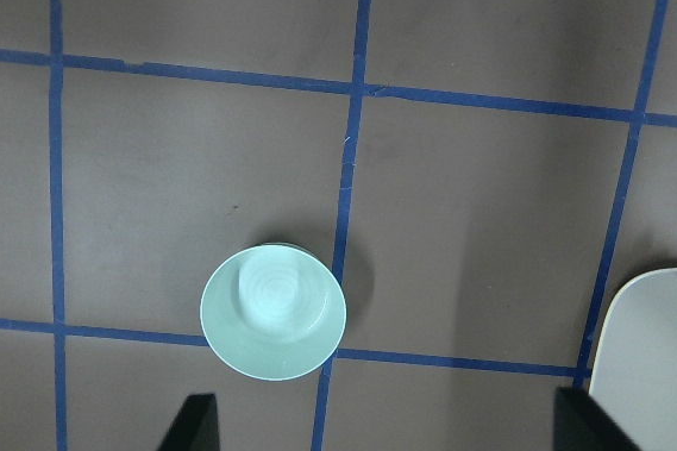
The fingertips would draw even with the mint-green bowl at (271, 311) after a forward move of 333 millimetres.
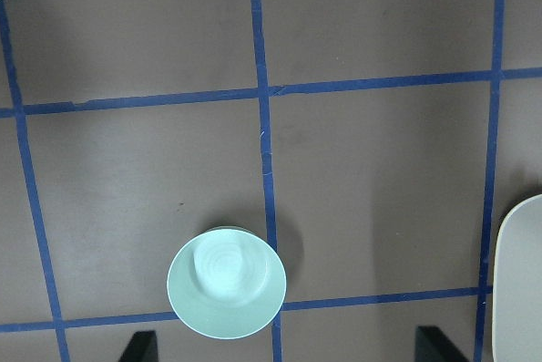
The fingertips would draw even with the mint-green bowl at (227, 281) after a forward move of 302 millimetres.
